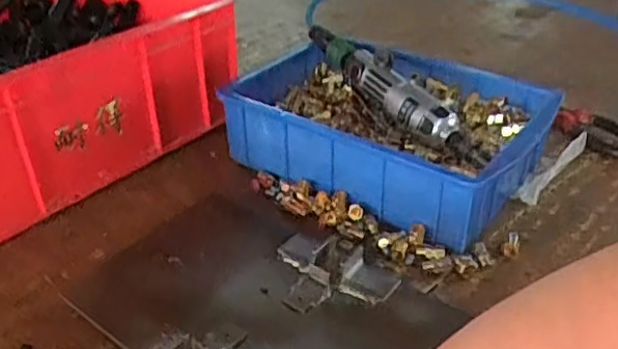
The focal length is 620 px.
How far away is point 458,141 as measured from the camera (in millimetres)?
548

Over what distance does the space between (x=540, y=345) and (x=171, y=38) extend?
0.463 meters

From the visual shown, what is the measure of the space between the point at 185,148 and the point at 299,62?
0.170 m

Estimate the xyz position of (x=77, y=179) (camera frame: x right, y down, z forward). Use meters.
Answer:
(-0.224, 0.005, 0.595)

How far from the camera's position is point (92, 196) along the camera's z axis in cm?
61.6

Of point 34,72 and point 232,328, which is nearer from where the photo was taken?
point 232,328

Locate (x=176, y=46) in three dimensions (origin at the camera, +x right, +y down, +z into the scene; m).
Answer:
(-0.136, -0.131, 0.633)

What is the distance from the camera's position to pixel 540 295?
331mm

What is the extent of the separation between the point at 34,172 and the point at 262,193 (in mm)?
211

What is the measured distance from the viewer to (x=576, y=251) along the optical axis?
527 mm

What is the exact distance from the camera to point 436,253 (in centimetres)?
51.7

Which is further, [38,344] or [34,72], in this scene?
[34,72]

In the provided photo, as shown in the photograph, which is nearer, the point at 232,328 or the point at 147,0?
the point at 232,328

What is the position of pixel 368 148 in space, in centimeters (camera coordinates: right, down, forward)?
(5.0, -2.2, 51.9)

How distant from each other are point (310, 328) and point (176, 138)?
1.100 ft

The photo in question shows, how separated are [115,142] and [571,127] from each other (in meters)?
0.484

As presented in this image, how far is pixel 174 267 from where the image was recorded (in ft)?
1.663

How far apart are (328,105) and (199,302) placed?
29.4 cm

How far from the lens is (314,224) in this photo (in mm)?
568

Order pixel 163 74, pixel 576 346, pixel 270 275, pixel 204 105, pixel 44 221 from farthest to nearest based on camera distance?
pixel 204 105, pixel 163 74, pixel 44 221, pixel 270 275, pixel 576 346

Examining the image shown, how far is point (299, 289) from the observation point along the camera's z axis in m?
0.475

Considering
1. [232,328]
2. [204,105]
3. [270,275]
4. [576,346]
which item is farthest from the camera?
[204,105]

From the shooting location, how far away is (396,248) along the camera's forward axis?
0.531m
